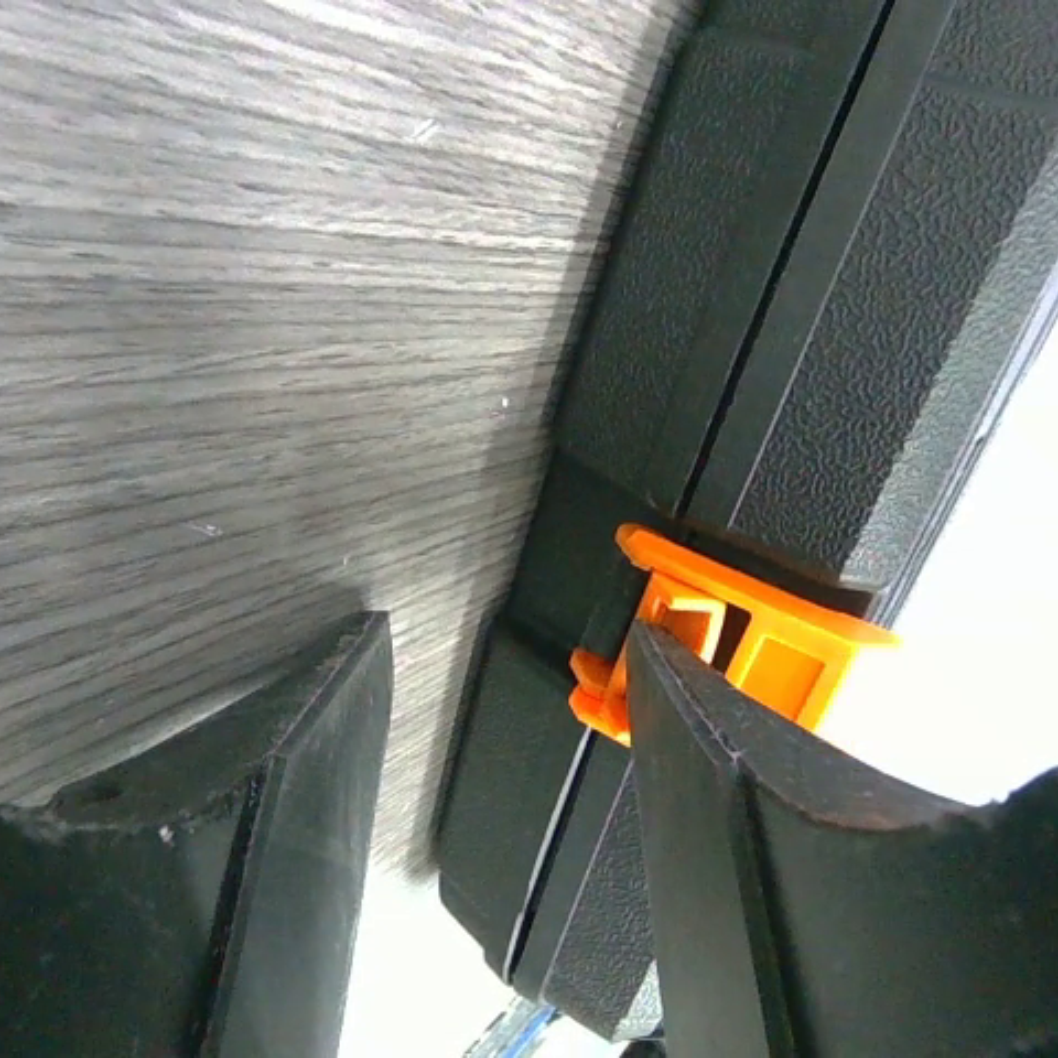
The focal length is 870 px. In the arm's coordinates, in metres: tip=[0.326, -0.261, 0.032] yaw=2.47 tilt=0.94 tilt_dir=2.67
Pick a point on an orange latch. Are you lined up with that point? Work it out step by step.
Orange latch: pixel (796, 649)
Spot straight below the gripper: (421, 584)
Gap right in the image: about 0.021 m
Gap up in the image: about 0.005 m (measured in the arm's xy plane; from this camera angle, the point appears below the landing spot)
Image right, in the arm's axes = (cos(yaw), sin(yaw)) = (cos(2.47), sin(2.47)) = (-0.783, 0.622)
Image up, in the arm's axes = (-sin(yaw), cos(yaw)) = (-0.622, -0.783)
Move = gap right * image right + gap up * image up = 0.021 * (-0.783, 0.622) + 0.005 * (-0.622, -0.783) = (-0.020, 0.009) m
New position = tip + move = (0.326, -0.261) + (-0.020, 0.009) = (0.306, -0.252) m
Distance to move = sqrt((-0.020)^2 + 0.009^2) = 0.022 m
Lined up (within 0.02 m)? 0.022 >= 0.02, so no
